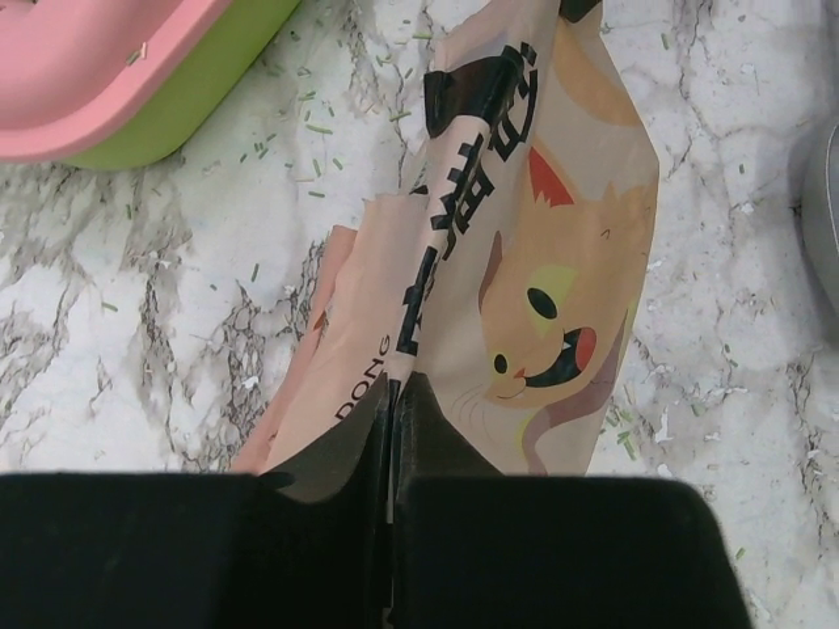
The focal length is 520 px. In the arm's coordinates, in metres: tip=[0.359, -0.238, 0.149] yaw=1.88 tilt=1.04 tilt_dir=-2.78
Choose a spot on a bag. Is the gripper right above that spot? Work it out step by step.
Bag: pixel (490, 281)
Going straight down, the gripper lands at: (432, 394)
Offset right in the image: about 0.027 m
Offset up in the image: about 0.031 m
Image right, in the arm's axes = (cos(yaw), sin(yaw)) = (cos(1.88), sin(1.88)) = (-0.304, 0.953)
Image up, in the arm's axes = (-sin(yaw), cos(yaw)) = (-0.953, -0.304)
Move = offset right * image right + offset up * image up = 0.027 * (-0.304, 0.953) + 0.031 * (-0.953, -0.304) = (-0.038, 0.016) m
New position = tip + move = (0.359, -0.238) + (-0.038, 0.016) = (0.321, -0.222) m
Distance to move = sqrt((-0.038)^2 + 0.016^2) = 0.041 m
Lined up (within 0.02 m)? 0.041 >= 0.02, so no
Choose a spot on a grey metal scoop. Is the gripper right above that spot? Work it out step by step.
Grey metal scoop: pixel (817, 243)
Going straight down, the gripper lands at: (432, 394)
Offset right in the image: about 0.196 m
Offset up in the image: about 0.073 m
Image right, in the arm's axes = (cos(yaw), sin(yaw)) = (cos(1.88), sin(1.88)) = (-0.304, 0.953)
Image up, in the arm's axes = (-sin(yaw), cos(yaw)) = (-0.953, -0.304)
Move = offset right * image right + offset up * image up = 0.196 * (-0.304, 0.953) + 0.073 * (-0.953, -0.304) = (-0.129, 0.165) m
New position = tip + move = (0.359, -0.238) + (-0.129, 0.165) = (0.230, -0.073) m
Distance to move = sqrt((-0.129)^2 + 0.165^2) = 0.209 m
Lined up (within 0.02 m)? 0.209 >= 0.02, so no
